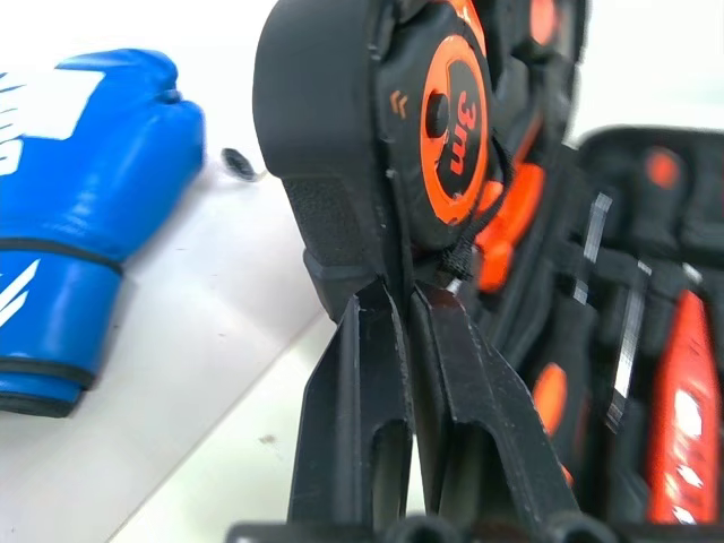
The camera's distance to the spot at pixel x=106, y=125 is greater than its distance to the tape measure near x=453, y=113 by 4.0 inches.
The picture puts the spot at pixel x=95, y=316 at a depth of 7.2 inches.
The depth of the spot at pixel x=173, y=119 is 8.8 inches.
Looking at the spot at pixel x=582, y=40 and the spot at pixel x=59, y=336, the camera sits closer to the spot at pixel x=59, y=336.
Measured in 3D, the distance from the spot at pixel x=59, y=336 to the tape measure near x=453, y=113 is 6.4 inches.
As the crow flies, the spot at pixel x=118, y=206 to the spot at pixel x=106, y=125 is 1.6 inches.
